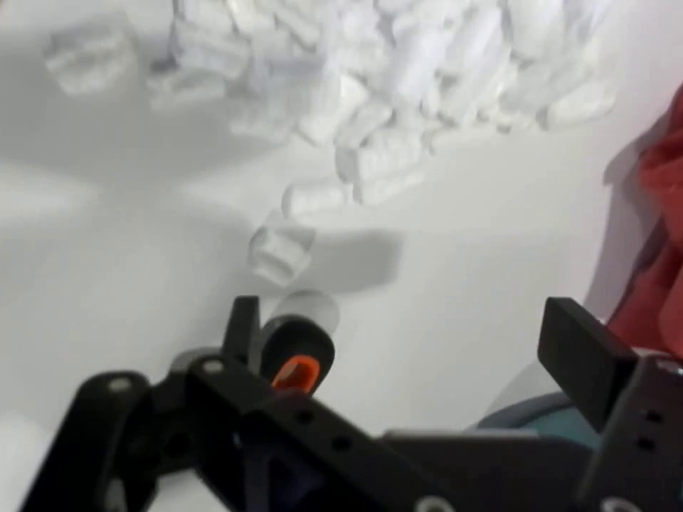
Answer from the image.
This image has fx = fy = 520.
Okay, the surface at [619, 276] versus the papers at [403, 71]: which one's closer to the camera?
the papers at [403, 71]
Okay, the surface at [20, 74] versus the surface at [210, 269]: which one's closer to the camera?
the surface at [20, 74]
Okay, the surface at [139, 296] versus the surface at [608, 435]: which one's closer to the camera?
the surface at [608, 435]
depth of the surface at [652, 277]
around 10.8 inches
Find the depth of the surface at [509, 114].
around 9.7 inches
